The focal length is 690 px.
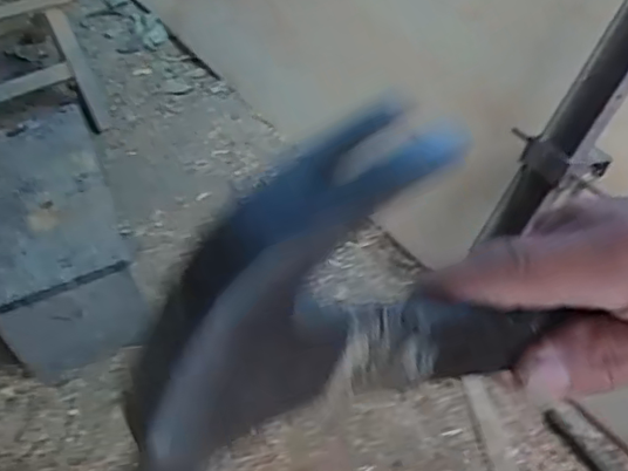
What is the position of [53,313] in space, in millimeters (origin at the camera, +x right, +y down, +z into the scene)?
(-336, 100, 889)

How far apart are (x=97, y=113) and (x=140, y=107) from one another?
98 mm

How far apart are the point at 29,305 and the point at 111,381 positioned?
164 millimetres

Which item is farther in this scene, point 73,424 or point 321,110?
point 321,110

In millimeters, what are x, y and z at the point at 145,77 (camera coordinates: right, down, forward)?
(-385, -361, 1564)

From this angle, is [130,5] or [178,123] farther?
[130,5]

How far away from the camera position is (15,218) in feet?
3.10

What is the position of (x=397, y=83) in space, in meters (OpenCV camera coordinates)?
(0.134, -0.244, 1.107)

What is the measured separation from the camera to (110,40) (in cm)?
170.2

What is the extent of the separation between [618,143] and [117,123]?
94.9 centimetres

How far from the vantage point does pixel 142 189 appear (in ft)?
4.07

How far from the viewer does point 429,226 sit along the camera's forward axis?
1.10 m

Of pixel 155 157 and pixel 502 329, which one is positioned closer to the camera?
pixel 502 329

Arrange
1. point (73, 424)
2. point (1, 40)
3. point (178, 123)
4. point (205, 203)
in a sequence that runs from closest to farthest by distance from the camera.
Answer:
point (73, 424) < point (205, 203) < point (178, 123) < point (1, 40)

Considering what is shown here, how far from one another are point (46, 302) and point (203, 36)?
90.2 cm

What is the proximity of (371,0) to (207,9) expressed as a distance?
0.59 meters

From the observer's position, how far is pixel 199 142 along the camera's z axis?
1.32 m

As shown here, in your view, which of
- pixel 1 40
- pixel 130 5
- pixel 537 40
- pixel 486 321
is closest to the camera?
pixel 486 321

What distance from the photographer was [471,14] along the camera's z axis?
106.4 centimetres

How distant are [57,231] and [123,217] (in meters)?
0.27

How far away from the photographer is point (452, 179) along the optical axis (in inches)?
41.60

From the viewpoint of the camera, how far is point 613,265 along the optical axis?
21.4cm

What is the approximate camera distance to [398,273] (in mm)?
1100
